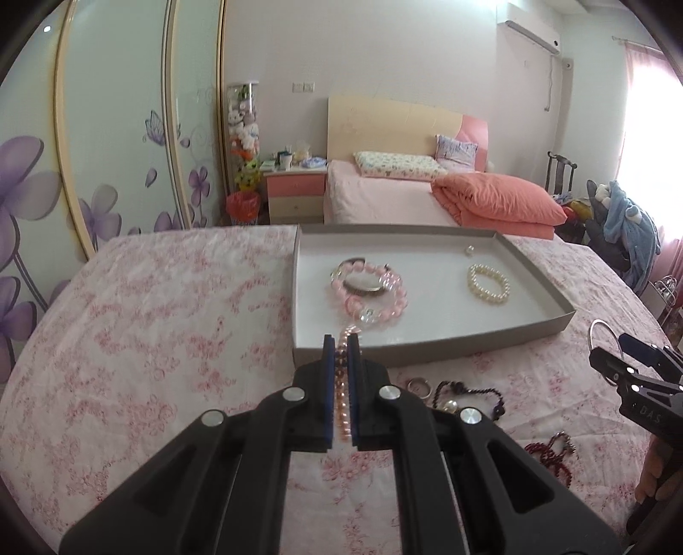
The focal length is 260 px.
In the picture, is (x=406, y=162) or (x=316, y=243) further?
(x=406, y=162)

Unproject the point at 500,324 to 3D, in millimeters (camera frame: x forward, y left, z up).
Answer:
(253, -181, -52)

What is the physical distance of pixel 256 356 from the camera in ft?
0.70

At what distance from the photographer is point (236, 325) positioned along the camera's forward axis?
0.24m

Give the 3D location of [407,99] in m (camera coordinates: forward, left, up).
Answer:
(1.790, -0.566, 1.509)

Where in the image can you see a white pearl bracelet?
[489,284]

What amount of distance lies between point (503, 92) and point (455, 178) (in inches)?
64.86

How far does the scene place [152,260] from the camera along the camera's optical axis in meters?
0.33

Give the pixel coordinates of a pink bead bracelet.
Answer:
(369, 295)

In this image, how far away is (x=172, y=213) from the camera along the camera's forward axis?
122.4 centimetres

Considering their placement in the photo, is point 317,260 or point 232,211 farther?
point 232,211

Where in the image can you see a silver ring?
(418, 387)

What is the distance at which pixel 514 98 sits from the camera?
5.618 feet

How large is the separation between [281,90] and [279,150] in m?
0.53

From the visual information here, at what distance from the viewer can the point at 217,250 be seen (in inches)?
13.82

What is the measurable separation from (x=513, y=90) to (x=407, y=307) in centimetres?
287.7

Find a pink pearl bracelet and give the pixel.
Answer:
[342, 384]

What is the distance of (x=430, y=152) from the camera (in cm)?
200.4

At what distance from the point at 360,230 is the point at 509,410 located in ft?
0.94

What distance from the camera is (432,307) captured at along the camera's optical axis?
0.27 meters

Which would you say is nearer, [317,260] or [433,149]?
[317,260]

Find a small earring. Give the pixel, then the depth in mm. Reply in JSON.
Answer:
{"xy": [470, 251], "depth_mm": 366}
